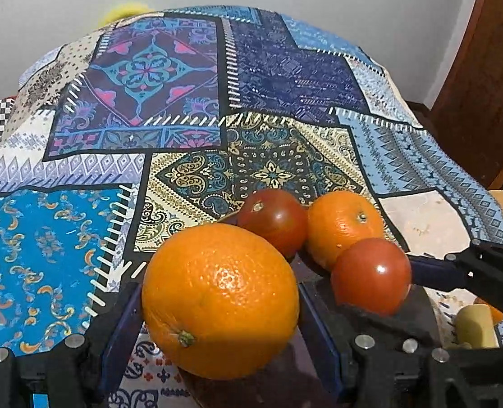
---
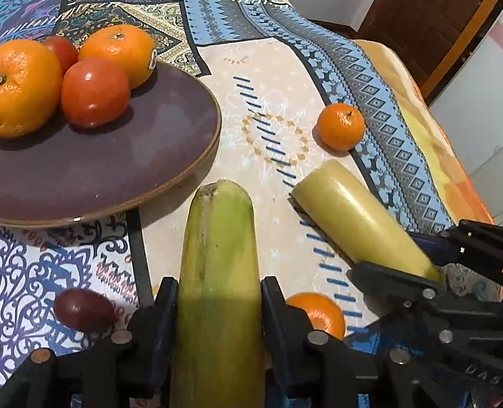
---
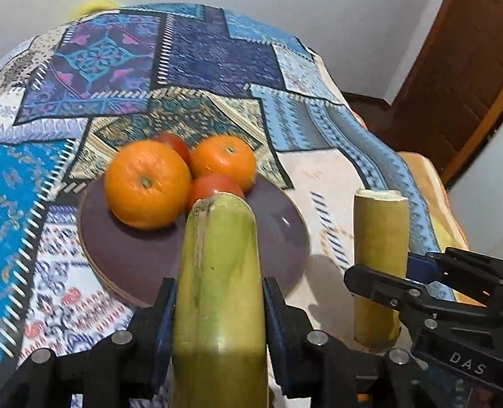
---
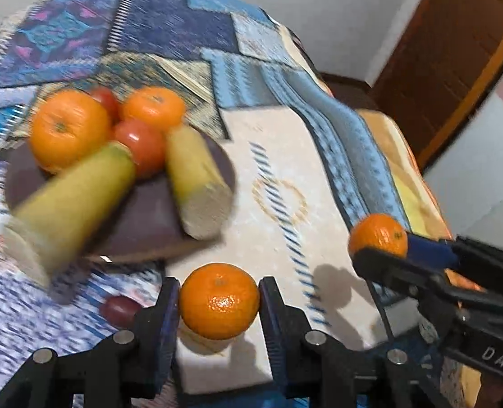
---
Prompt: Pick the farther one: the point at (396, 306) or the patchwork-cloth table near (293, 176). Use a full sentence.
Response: Between the point at (396, 306) and the patchwork-cloth table near (293, 176), the greater distance from the camera belongs to the patchwork-cloth table near (293, 176).

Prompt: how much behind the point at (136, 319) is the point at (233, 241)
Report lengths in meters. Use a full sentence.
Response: Relative to the camera, the point at (233, 241) is deeper than the point at (136, 319) by 0.119 metres.

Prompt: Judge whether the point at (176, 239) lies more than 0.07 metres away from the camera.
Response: yes

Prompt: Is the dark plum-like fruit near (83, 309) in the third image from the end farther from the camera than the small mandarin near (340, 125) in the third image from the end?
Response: no

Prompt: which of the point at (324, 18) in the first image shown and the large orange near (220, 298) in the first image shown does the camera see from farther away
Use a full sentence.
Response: Ranking the point at (324, 18) in the first image shown and the large orange near (220, 298) in the first image shown by depth, the farther comes out as the point at (324, 18) in the first image shown.

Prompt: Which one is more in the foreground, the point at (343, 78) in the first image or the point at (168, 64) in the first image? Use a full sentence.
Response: From the camera's viewpoint, the closer of the point at (343, 78) in the first image and the point at (168, 64) in the first image is the point at (168, 64) in the first image.

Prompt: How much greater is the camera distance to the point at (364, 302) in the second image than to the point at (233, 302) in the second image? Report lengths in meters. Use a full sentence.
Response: The range offset of the point at (364, 302) in the second image beyond the point at (233, 302) in the second image is 0.052 metres.

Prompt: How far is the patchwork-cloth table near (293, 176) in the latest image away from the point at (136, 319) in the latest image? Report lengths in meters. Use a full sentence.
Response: Measured point to point, the patchwork-cloth table near (293, 176) in the latest image and the point at (136, 319) in the latest image are 0.214 metres apart.

